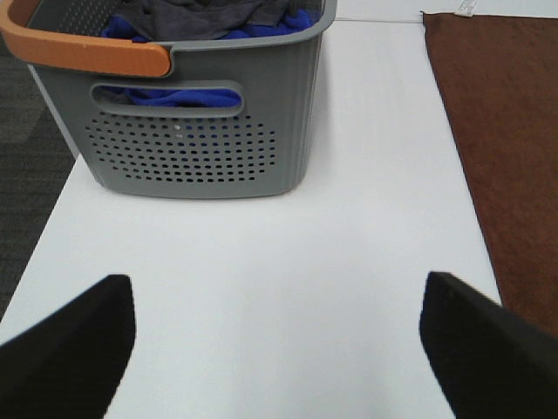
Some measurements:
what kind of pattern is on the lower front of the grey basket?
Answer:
it has rows of small holes.
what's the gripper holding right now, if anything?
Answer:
the gripper isn't holding anything.
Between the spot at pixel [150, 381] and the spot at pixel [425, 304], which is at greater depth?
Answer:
spot at pixel [150, 381]
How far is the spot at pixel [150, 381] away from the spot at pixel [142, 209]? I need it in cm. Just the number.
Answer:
17.6
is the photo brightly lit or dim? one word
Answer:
bright
